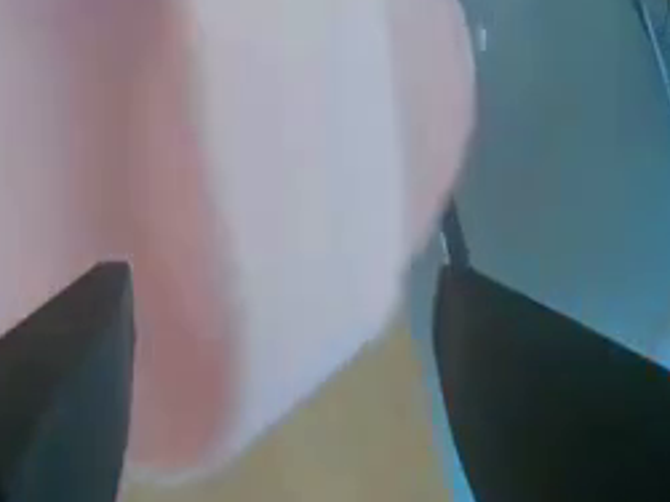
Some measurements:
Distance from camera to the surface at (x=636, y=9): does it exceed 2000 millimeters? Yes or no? Yes
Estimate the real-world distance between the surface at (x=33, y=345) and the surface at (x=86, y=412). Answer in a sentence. Measured point to point, the surface at (x=33, y=345) and the surface at (x=86, y=412) are 10 millimeters apart.
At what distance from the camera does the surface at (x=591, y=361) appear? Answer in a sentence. Relative to the camera, the surface at (x=591, y=361) sits at a depth of 83 millimeters.
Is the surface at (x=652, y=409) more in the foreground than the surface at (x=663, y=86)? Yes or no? Yes
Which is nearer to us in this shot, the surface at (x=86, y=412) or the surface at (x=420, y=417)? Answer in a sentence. Of the surface at (x=86, y=412) and the surface at (x=420, y=417), nearest the camera position is the surface at (x=86, y=412).
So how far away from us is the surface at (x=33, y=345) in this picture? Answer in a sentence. In this image, the depth of the surface at (x=33, y=345) is roughly 79 millimeters.
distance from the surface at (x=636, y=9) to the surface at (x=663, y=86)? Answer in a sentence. The distance from the surface at (x=636, y=9) to the surface at (x=663, y=86) is 266 millimeters.
